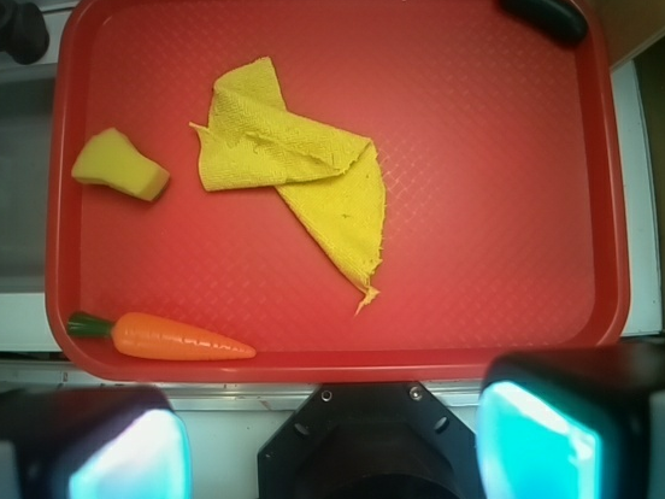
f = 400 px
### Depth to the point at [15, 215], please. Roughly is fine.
Approximately 30 cm.

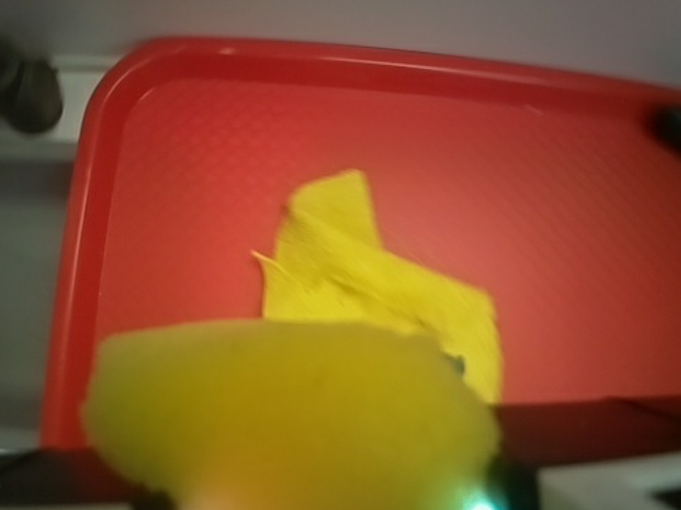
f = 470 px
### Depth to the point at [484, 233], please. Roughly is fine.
Approximately 27 cm.

